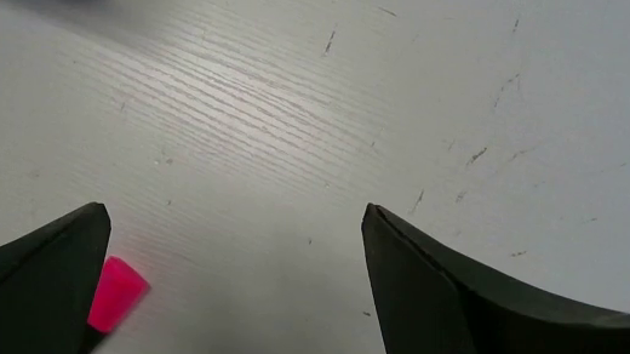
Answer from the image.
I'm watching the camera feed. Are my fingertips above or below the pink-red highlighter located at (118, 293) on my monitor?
above
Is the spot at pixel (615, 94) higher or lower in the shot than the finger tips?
higher
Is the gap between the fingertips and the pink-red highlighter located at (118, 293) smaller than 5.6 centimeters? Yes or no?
no
